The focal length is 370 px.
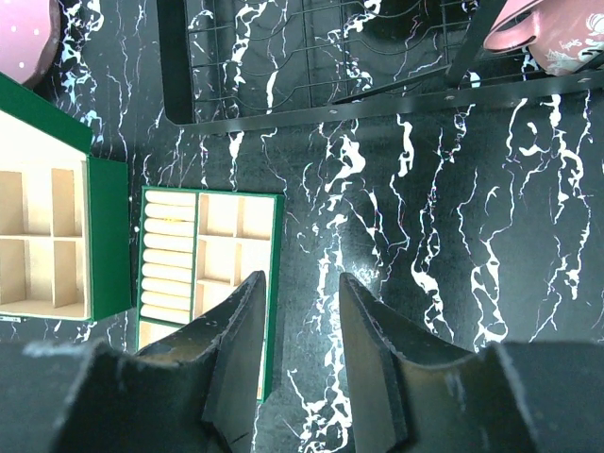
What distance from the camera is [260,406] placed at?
40.5 centimetres

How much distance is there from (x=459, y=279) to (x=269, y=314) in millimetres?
189

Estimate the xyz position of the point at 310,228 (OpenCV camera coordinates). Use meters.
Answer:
(0.005, -0.002, 0.383)

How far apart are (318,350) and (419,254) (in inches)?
5.67

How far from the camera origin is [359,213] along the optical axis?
1.216ft

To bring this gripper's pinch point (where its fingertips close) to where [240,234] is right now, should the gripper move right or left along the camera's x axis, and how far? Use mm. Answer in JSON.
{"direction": "left", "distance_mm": 67}

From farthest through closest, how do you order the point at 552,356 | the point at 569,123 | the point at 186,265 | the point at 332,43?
the point at 186,265
the point at 332,43
the point at 569,123
the point at 552,356

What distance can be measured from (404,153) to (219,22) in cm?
24.5

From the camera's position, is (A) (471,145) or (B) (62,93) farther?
(B) (62,93)

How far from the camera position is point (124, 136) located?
1.410 feet

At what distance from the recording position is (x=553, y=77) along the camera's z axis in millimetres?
269

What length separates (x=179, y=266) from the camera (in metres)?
0.40

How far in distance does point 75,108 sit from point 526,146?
49.9cm

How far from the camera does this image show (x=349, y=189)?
37.2 centimetres

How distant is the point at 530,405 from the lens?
0.03 meters

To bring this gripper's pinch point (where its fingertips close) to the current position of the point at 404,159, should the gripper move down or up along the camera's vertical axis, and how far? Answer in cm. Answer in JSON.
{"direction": "up", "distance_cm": 8.8}

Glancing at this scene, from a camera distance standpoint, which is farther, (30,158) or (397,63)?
(30,158)

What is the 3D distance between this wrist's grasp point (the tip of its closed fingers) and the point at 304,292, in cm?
24.2

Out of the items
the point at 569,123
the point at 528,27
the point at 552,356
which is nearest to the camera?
the point at 552,356

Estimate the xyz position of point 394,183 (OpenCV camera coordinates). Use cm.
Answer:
(8.6, -4.6, 36.2)

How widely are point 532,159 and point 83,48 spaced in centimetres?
50.8

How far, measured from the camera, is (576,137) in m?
0.32

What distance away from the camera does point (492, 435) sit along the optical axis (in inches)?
1.38

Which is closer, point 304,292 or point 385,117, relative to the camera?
point 385,117

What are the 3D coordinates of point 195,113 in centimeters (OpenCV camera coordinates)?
(-12.2, -12.9, 40.7)

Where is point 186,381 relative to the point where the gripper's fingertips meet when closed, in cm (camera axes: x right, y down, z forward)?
(-1.5, 0.2, -9.8)

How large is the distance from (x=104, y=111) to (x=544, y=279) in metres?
0.50
